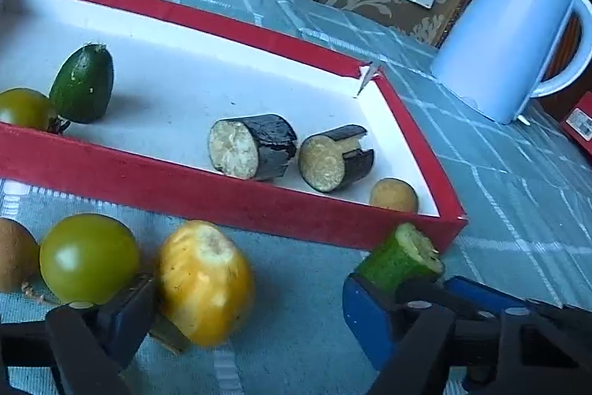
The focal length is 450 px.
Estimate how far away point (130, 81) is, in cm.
27.8
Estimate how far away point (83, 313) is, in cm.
10.1
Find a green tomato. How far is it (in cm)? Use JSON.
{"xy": [90, 255], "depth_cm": 13.3}
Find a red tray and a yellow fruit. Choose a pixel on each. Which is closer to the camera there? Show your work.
Red tray: at (27, 159), depth ~ 17.3 cm
Yellow fruit: at (205, 283), depth ~ 13.6 cm
Compare the depths: 13.6 < 17.3
Closer to the camera: yellow fruit
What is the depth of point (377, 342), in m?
0.116
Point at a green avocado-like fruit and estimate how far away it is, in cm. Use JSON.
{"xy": [82, 84], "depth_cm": 21.1}
